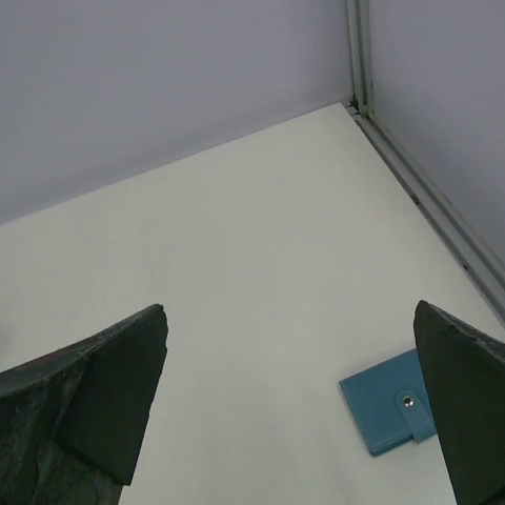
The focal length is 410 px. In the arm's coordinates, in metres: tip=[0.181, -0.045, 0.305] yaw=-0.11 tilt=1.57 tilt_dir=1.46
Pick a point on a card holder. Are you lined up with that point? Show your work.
Card holder: at (390, 406)
Where the gripper would land if lowered straight down: (361, 483)
Error right in the picture ≈ 0.035 m
Error up in the picture ≈ 0.063 m
Picture right, in the arm's axes = (cos(yaw), sin(yaw)) = (cos(-0.11), sin(-0.11)) = (0.994, -0.110)
Picture up, in the arm's axes = (-sin(yaw), cos(yaw)) = (0.110, 0.994)
Move = error right · picture right + error up · picture up = 0.035 · (0.994, -0.110) + 0.063 · (0.110, 0.994) = (0.042, 0.059) m
Goal = tip + move = (0.181, -0.045) + (0.042, 0.059) = (0.223, 0.014) m
Distance to move = √(0.042² + 0.059²) = 0.072 m
Lined up (within 0.02 m)? 0.072 ≥ 0.02, so no
